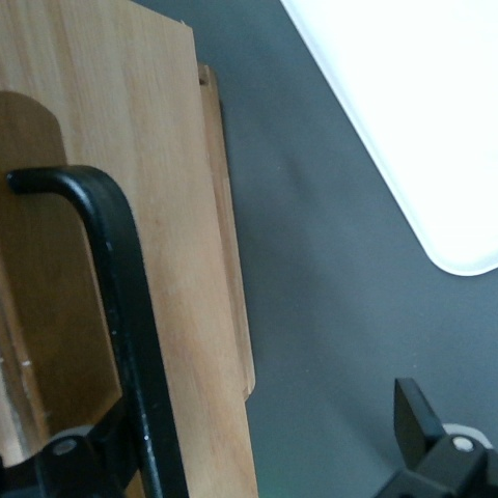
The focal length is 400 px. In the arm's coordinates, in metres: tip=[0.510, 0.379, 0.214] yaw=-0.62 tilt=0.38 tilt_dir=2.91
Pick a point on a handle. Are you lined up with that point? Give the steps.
Handle: at (117, 260)
Spot straight below the gripper: (376, 241)
Error right in the image ≈ -0.024 m
Error up in the image ≈ 0.061 m, ignoring height (the point only appears below the landing spot because of the viewpoint)
Image right, in the arm's axes = (cos(yaw), sin(yaw)) = (cos(-0.62), sin(-0.62)) = (0.814, -0.581)
Image up, in the arm's axes = (-sin(yaw), cos(yaw)) = (0.581, 0.814)
Move = error right · image right + error up · image up = -0.024 · (0.814, -0.581) + 0.061 · (0.581, 0.814) = (0.016, 0.064) m
New position = tip + move = (0.510, 0.379) + (0.016, 0.064) = (0.526, 0.443) m
Distance to move = √(0.016² + 0.064²) = 0.066 m
Lined up (within 0.02 m)? 0.066 ≥ 0.02, so no
